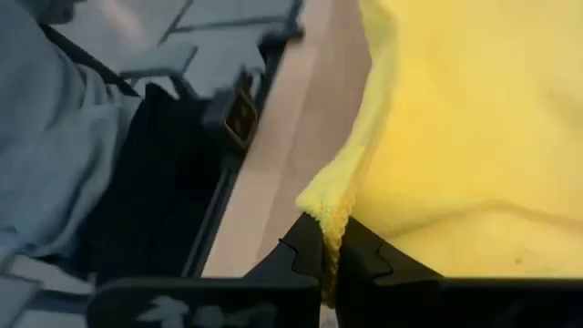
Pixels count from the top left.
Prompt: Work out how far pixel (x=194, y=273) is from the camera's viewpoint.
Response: Approximately 0.250 m

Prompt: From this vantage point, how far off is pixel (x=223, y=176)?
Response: Approximately 0.289 m

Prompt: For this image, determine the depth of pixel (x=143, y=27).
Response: Approximately 2.111 m

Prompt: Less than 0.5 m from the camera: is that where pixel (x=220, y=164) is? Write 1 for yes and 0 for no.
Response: 1

